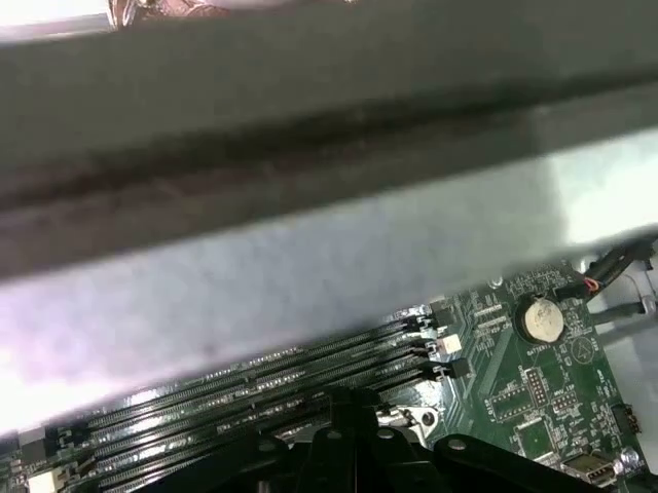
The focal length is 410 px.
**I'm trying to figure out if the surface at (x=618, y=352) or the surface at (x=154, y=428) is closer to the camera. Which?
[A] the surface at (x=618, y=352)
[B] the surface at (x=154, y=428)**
[B] the surface at (x=154, y=428)

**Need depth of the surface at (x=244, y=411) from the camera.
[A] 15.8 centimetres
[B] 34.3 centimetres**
[A] 15.8 centimetres

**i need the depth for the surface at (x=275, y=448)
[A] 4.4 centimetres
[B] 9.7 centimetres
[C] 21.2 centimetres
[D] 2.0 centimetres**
[B] 9.7 centimetres

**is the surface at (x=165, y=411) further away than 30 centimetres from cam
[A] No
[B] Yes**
[A] No

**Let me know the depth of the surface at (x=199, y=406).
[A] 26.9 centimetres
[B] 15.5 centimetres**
[B] 15.5 centimetres

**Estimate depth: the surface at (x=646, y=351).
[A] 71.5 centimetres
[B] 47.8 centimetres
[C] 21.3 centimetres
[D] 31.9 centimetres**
[C] 21.3 centimetres

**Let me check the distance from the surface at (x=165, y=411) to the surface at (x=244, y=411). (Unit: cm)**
2.9 centimetres

